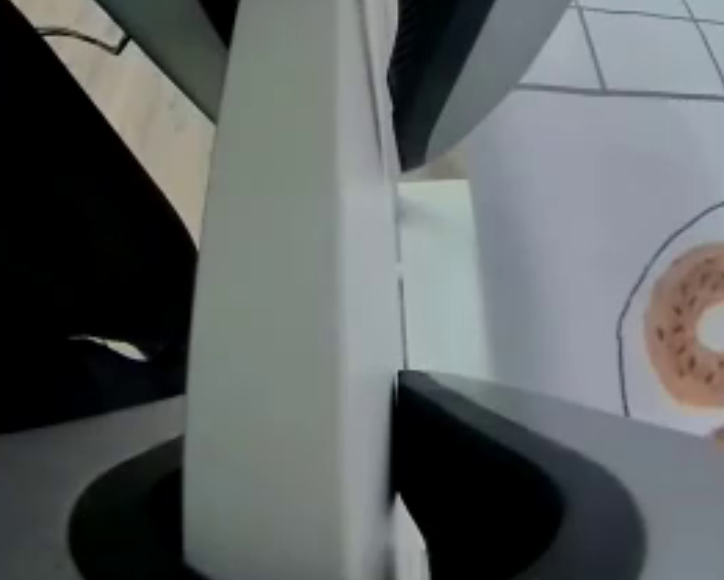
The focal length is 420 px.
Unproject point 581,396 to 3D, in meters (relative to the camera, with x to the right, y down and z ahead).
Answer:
(0.070, 0.037, 0.130)

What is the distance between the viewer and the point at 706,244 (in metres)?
0.133

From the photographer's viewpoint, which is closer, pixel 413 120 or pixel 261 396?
pixel 261 396

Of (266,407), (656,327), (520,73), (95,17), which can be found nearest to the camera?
(266,407)

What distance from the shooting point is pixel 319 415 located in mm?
50

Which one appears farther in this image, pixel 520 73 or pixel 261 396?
pixel 520 73

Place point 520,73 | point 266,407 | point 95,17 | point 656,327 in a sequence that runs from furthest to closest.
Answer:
point 95,17 → point 656,327 → point 520,73 → point 266,407

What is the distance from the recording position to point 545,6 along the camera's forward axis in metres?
0.062

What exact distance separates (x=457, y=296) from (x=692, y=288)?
87mm

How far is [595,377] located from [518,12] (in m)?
0.115

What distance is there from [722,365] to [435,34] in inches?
5.89

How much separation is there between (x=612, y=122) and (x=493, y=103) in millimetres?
94

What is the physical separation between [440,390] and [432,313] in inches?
1.53

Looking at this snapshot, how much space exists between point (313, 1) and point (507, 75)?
4.5 centimetres

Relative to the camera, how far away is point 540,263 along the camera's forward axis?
13.9 centimetres

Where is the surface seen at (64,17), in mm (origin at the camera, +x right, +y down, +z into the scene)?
(-1146, -940, 1135)

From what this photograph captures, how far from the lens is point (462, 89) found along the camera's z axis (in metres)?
0.082

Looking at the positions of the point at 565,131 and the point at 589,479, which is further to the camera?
the point at 565,131

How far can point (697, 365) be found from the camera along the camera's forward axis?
12.7cm

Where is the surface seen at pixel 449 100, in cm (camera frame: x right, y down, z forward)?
(2.0, -4.1, 8.5)

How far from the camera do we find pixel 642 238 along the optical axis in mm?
136

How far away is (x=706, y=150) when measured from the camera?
13.8 centimetres

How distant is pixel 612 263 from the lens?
136 mm
